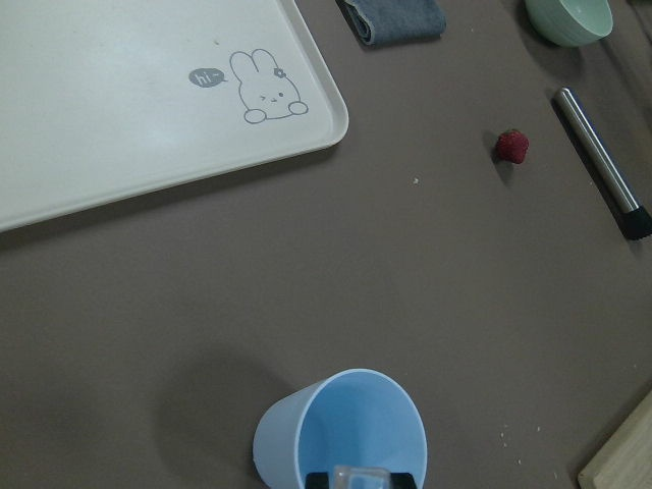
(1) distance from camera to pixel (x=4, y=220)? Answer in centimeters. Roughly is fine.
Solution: 26
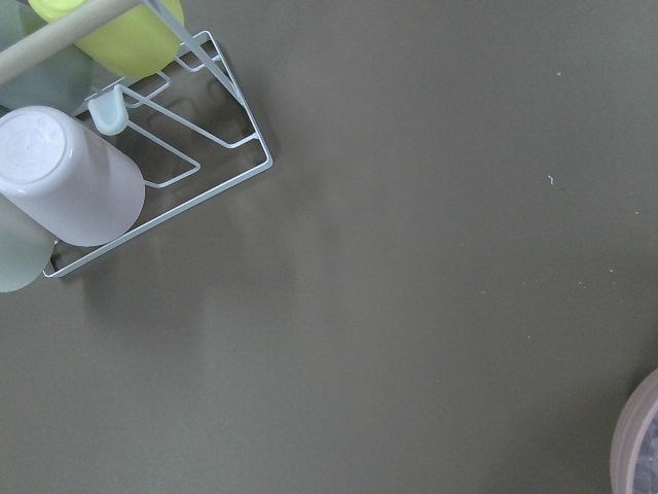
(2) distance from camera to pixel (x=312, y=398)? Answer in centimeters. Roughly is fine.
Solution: 40
